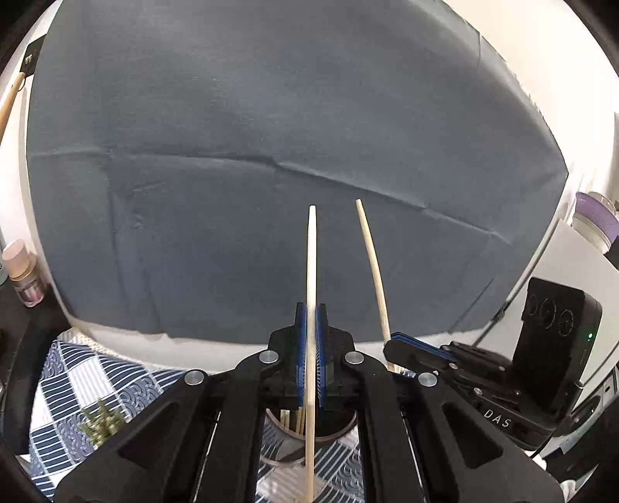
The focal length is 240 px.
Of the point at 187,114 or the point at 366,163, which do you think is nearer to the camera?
the point at 187,114

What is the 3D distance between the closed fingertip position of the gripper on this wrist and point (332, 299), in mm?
239

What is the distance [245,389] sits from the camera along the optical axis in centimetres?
6.1

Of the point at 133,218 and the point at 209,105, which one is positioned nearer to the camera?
the point at 209,105

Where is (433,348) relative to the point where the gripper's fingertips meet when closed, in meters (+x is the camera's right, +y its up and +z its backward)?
(0.087, -0.032, -0.009)

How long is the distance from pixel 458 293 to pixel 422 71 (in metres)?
0.45

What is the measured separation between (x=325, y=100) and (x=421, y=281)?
1.102ft

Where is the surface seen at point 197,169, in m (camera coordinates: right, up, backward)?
(-0.113, 0.084, -0.215)

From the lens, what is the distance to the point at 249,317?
35.2 centimetres

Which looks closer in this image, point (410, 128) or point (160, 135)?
point (160, 135)

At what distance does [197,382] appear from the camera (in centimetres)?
6.2

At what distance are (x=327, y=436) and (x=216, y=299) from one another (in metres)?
0.23

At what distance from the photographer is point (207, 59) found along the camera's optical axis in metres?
0.15

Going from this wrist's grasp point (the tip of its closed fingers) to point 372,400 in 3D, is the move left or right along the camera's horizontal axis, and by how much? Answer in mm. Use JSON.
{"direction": "right", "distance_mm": 19}

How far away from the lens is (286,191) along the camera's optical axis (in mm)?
250

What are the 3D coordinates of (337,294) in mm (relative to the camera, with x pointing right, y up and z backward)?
(45, -65, -359)

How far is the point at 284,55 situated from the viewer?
0.17 meters

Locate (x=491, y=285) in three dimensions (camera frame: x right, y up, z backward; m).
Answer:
(0.486, -0.089, -0.490)

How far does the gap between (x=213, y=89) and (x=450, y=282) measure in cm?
50.0

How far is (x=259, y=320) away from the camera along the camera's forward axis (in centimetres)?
36.0

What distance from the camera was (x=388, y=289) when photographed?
0.38m

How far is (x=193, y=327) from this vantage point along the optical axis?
1.127ft

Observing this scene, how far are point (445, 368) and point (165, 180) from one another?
0.980ft

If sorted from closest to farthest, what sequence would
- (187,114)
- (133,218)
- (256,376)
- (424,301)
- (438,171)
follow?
(256,376) → (187,114) → (133,218) → (438,171) → (424,301)

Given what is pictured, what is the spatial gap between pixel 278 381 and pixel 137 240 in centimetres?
27.0

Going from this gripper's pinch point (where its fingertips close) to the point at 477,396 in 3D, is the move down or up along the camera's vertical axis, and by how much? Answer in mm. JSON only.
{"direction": "down", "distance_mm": 46}

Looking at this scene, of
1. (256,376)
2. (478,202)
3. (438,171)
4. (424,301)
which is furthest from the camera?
(424,301)
